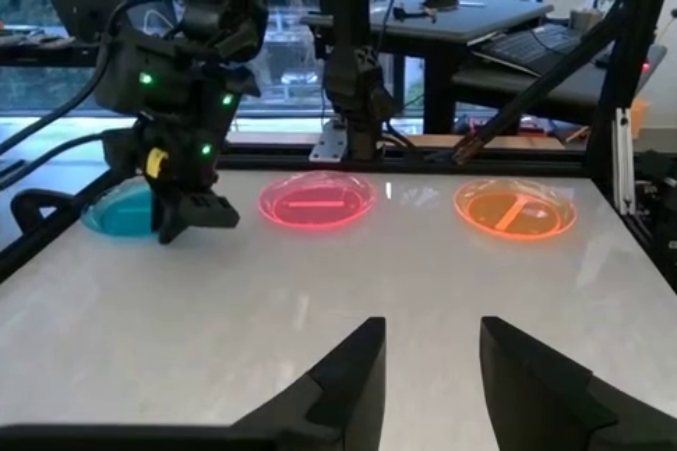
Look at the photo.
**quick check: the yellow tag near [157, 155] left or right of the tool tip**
left

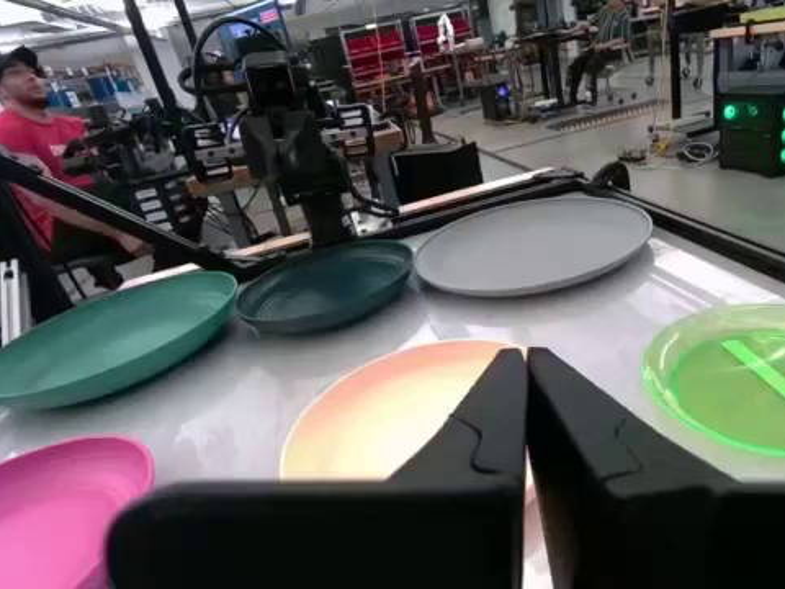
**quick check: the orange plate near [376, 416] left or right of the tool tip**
left

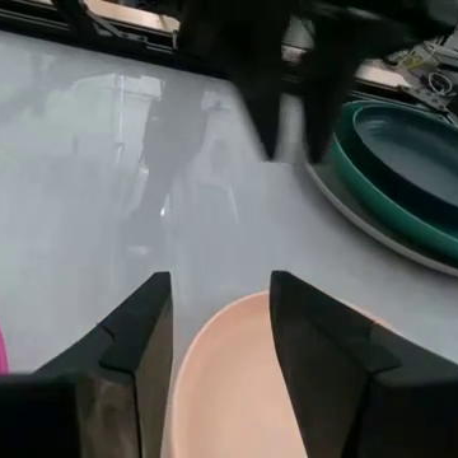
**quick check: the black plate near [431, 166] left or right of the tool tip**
right

